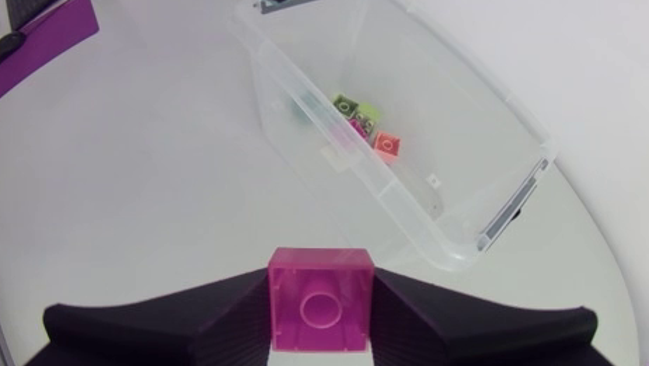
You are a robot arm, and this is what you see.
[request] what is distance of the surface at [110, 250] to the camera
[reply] The surface at [110, 250] has a depth from the camera of 29.9 centimeters.
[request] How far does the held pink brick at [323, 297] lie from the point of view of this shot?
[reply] Looking through the camera, the held pink brick at [323, 297] is about 9.6 centimeters away.
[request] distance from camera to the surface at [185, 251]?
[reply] In this image, the depth of the surface at [185, 251] is roughly 31.7 centimeters.
